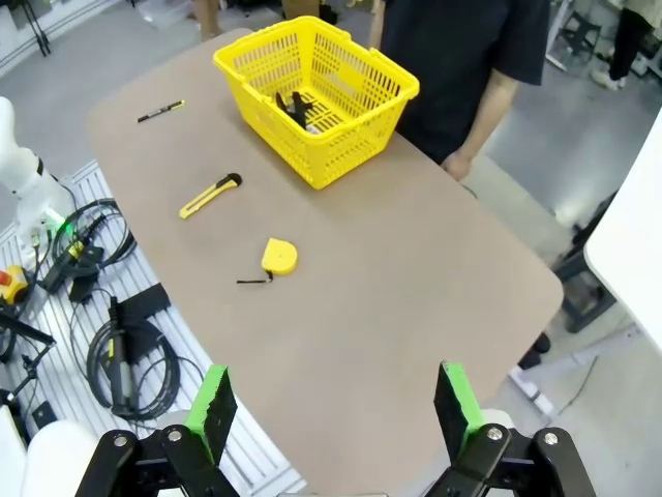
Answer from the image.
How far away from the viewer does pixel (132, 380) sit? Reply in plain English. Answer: In this image, the depth of pixel (132, 380) is roughly 0.674 m.
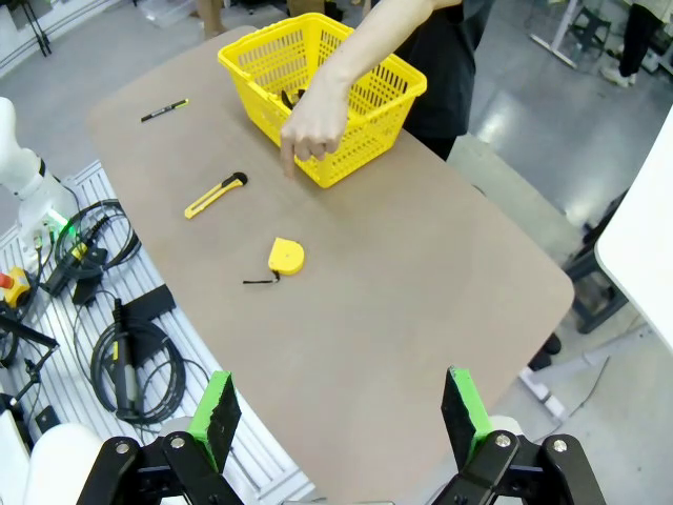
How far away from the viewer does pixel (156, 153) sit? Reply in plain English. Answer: In this image, the depth of pixel (156, 153) is roughly 0.782 m.
